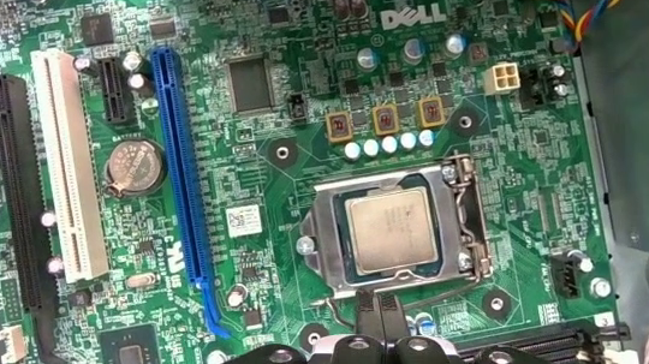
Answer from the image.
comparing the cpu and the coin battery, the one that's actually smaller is the coin battery.
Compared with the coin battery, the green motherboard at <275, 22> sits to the right in the photo.
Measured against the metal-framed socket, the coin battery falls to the left in the image.
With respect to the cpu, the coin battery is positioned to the left in the frame.
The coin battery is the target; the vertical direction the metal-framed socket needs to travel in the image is up.
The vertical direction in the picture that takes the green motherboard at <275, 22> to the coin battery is down.
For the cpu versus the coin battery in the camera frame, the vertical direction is down.
